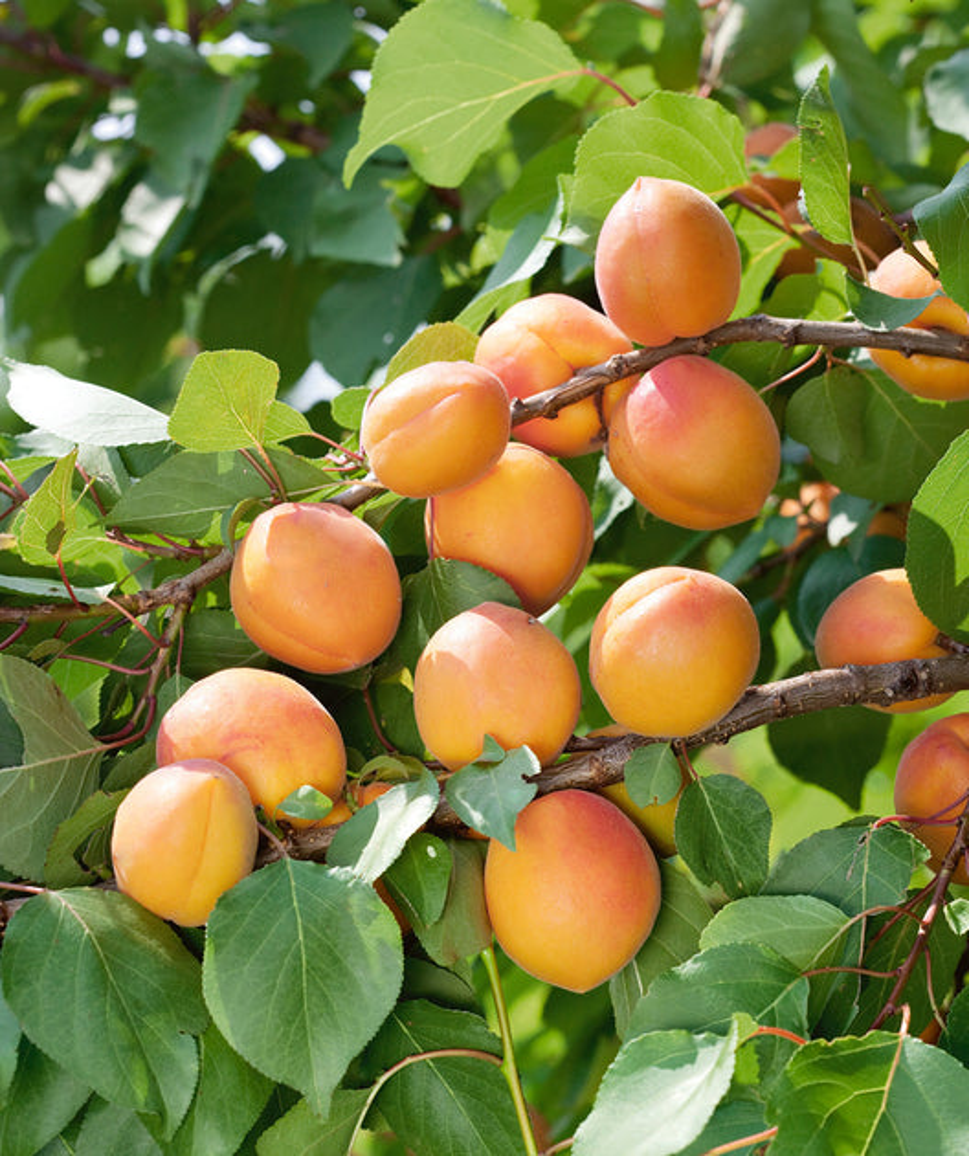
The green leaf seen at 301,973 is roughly 2 in across.
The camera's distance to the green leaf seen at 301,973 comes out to 19 in.
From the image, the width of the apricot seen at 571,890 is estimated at 2 in.
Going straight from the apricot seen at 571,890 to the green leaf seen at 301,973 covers 3 in.
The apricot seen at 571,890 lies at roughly 20 in from the camera.
